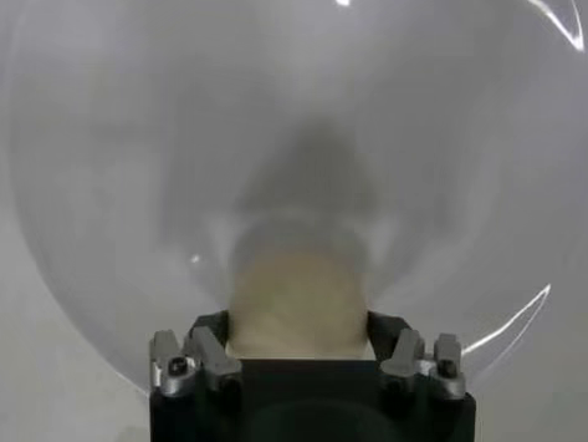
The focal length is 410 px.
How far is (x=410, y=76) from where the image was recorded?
0.238 m

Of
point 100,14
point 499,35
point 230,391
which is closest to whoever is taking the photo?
point 230,391

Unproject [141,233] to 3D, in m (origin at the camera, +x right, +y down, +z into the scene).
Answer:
(-0.089, 0.007, 0.232)

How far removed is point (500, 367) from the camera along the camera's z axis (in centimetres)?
27.0

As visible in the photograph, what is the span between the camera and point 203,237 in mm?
236

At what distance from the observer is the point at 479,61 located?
0.239 meters

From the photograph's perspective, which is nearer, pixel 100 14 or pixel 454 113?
pixel 100 14

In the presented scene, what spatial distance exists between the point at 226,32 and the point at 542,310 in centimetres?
25.9

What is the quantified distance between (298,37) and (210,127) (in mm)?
71

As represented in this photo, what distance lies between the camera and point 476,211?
25.1 centimetres

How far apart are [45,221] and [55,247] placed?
0.050 ft

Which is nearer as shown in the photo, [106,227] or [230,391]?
[230,391]

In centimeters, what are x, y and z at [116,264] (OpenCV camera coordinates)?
(-10.3, 2.5, 23.0)

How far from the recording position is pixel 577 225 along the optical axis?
0.859 feet

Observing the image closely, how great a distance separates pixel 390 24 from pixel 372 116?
0.170 ft

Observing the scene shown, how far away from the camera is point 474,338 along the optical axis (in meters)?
0.258

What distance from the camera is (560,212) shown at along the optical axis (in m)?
0.250

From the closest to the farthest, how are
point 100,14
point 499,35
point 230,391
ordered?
point 230,391
point 100,14
point 499,35

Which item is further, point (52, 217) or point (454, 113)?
point (454, 113)

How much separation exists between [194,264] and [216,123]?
82 mm

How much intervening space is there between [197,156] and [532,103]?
19.7 cm

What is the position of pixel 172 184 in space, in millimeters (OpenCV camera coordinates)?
(-70, -21, 231)

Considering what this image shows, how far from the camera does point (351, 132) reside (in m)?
0.239
